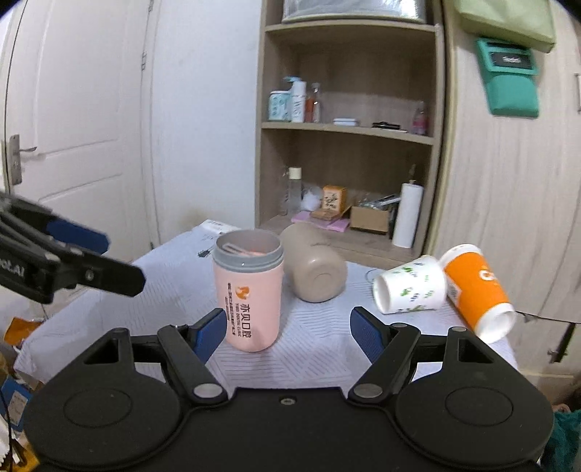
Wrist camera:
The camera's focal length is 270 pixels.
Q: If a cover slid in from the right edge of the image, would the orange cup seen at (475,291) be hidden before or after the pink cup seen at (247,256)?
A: before
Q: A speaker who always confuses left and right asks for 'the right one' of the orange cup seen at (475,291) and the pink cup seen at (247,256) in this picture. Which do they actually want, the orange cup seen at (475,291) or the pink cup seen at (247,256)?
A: the pink cup
